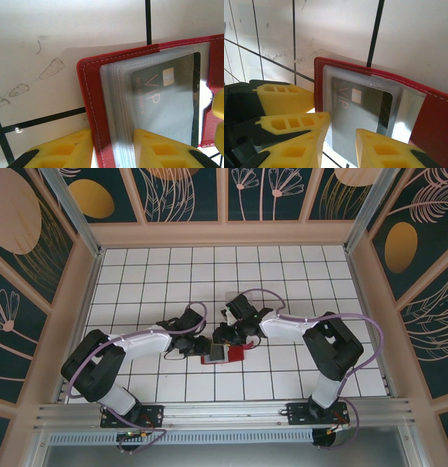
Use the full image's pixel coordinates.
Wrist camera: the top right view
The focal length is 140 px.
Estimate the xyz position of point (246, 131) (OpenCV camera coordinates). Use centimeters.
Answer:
(-5.8, 3.0, 8.9)

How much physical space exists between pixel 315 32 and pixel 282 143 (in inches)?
4.24

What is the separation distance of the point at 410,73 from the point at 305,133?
0.258 ft

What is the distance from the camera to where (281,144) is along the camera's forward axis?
71mm

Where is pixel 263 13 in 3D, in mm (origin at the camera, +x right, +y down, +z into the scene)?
(-101, -101, 192)

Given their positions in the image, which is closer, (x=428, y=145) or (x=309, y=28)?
(x=428, y=145)

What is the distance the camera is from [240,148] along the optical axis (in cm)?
8.1

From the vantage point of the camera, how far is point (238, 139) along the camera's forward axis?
0.276ft

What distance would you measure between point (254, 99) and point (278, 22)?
0.106 meters

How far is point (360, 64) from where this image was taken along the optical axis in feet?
0.382

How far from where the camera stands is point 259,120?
98 mm

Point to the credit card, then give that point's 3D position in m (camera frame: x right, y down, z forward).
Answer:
(364, 108), at (0.022, 0.018, 0.110)

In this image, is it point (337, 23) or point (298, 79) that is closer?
point (337, 23)

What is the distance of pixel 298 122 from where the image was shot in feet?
0.361

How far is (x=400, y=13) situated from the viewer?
88 mm

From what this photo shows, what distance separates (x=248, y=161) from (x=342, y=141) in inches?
3.77

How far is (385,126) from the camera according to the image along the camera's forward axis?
0.102 m

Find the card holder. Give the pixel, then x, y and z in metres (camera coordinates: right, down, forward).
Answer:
[319,80], at (-0.017, -0.005, 0.140)

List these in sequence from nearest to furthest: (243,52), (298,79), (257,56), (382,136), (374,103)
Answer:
(382,136) → (374,103) → (298,79) → (257,56) → (243,52)
